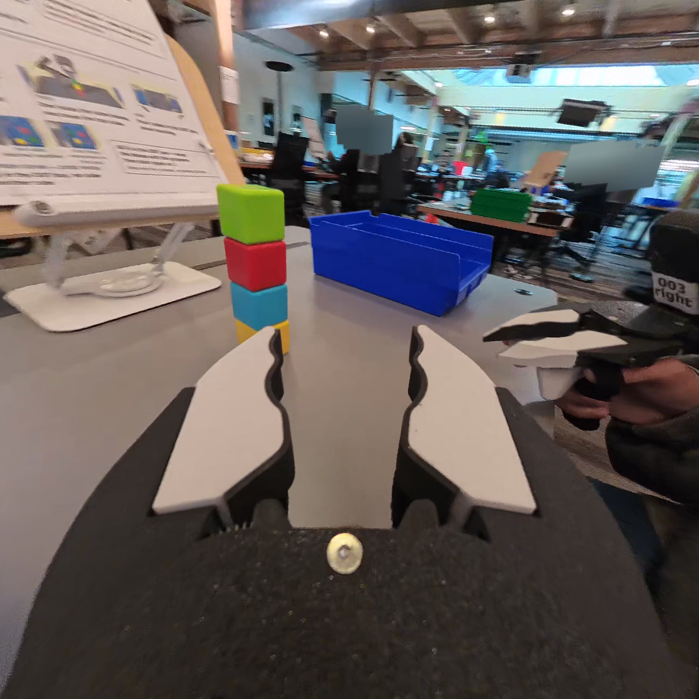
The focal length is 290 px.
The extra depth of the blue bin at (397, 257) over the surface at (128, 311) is 7.7 centimeters.
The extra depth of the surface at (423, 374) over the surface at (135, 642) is 5.6 centimeters.
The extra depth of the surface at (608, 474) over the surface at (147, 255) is 53.0 centimeters.
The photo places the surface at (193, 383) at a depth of 28.4 centimeters.
